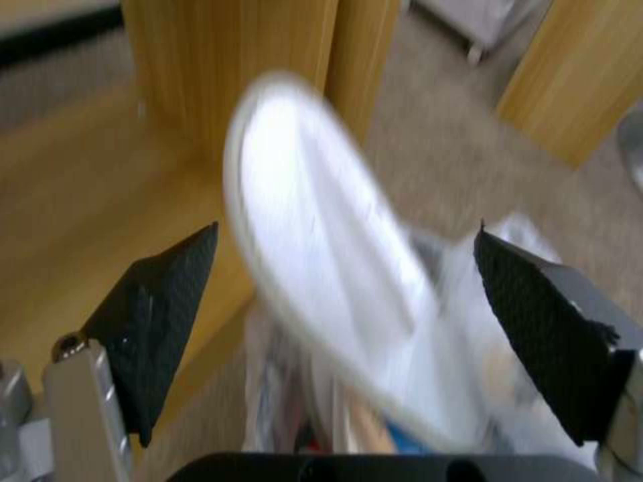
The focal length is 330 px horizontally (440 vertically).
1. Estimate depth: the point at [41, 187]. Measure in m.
The camera is 0.452 m from the point at [41, 187].
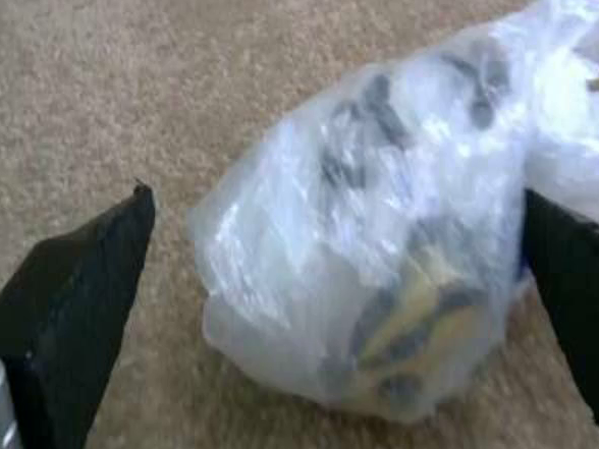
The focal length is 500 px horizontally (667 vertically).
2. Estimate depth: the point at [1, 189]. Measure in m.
The camera is 0.194 m from the point at [1, 189].
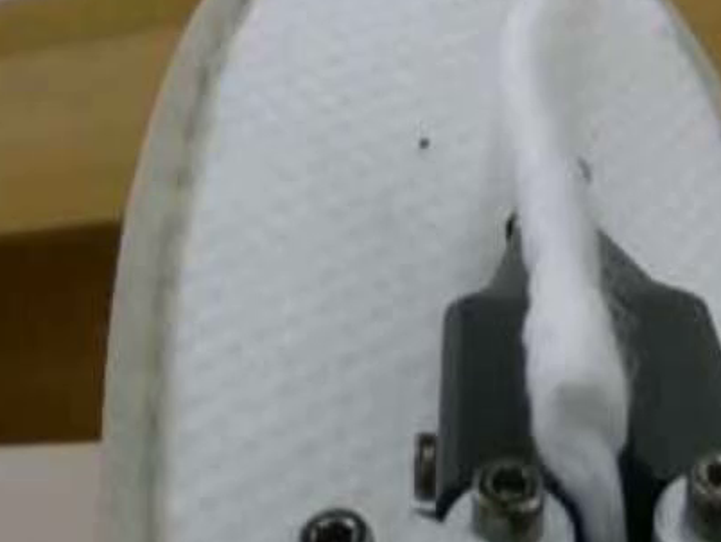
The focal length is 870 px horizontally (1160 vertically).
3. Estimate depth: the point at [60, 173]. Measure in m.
The camera is 0.477 m from the point at [60, 173].
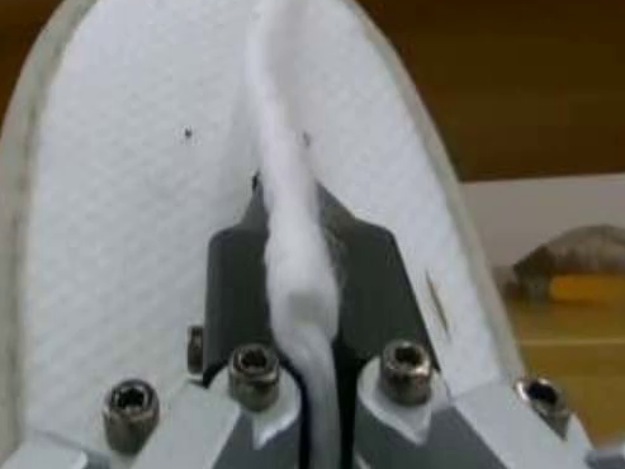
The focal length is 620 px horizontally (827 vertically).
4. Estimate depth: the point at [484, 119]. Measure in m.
The camera is 0.686 m from the point at [484, 119].
